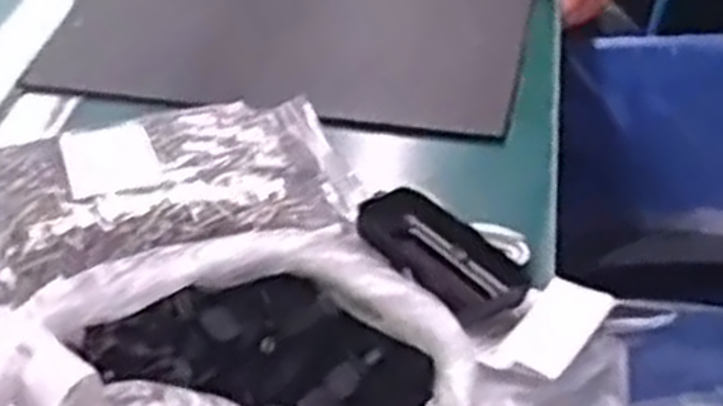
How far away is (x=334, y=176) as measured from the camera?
2.274ft

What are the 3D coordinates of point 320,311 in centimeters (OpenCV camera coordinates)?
(-2.1, 5.6, 56.4)

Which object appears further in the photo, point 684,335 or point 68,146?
point 684,335

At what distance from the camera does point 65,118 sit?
2.543ft

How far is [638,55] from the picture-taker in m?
1.16

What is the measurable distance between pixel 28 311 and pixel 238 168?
176mm

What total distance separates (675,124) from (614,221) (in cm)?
15.3

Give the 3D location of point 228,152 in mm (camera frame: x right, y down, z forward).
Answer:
(-83, -32, 682)

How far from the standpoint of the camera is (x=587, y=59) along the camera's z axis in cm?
115.8

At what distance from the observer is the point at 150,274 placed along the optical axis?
55.0 centimetres

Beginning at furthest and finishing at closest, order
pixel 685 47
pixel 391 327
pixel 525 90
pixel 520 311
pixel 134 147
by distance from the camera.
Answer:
pixel 685 47 → pixel 525 90 → pixel 134 147 → pixel 520 311 → pixel 391 327

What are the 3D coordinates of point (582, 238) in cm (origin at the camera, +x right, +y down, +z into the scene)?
(27.1, 4.4, 129.9)

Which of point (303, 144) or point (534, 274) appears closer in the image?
point (534, 274)

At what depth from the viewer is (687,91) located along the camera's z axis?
3.813ft

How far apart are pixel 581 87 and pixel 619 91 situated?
0.145ft

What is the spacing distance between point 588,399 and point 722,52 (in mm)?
681

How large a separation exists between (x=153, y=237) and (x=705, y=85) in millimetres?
739

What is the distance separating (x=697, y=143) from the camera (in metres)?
1.19

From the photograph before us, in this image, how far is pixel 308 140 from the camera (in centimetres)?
72.8

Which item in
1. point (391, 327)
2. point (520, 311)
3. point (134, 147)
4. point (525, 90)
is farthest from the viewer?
point (525, 90)

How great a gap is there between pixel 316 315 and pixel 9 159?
24.2 cm

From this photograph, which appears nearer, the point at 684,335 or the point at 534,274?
the point at 534,274

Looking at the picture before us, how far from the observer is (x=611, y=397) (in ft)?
1.81
